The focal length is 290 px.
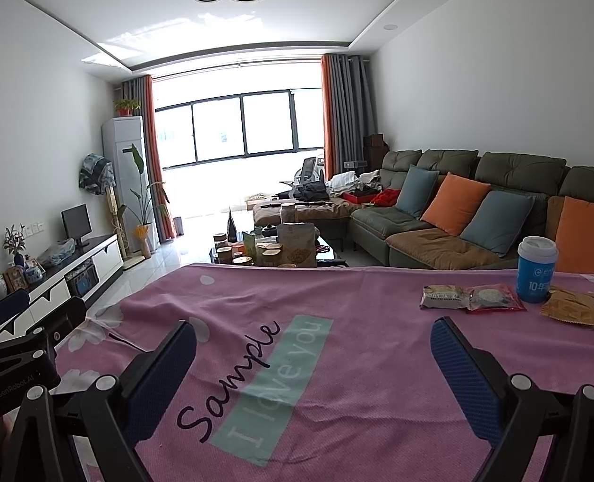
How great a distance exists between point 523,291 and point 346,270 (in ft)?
0.844

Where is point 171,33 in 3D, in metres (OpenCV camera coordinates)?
(-1.316, -2.102, 2.180)

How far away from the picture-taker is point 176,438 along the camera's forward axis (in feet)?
0.548

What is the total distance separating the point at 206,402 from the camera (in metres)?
0.206

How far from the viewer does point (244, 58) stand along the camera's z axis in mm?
3130

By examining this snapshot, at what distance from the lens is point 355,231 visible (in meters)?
2.262

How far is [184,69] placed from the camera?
121.02 inches

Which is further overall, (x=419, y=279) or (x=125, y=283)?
(x=125, y=283)

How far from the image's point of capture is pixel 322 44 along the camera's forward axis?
9.655ft

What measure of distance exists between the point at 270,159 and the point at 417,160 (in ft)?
7.182

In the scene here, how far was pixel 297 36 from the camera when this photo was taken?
8.962 feet

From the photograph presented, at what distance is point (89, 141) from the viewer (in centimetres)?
248.7

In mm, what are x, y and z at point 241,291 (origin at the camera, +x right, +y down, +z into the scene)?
(-81, 73, 407)

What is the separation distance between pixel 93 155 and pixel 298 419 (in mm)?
3370

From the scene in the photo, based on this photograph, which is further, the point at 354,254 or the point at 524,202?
the point at 354,254

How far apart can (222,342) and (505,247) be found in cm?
137.1

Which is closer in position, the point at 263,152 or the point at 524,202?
the point at 524,202

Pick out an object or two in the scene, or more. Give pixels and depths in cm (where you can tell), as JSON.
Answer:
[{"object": "red-edged wrapper", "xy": [494, 298], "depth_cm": 29.0}, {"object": "orange wrapper", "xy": [570, 308]}, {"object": "blue paper cup", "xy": [537, 268], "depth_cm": 25.5}, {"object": "beige snack packet", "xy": [445, 297], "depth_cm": 30.6}, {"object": "pink flowered tablecloth", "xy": [357, 388], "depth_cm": 21.2}]
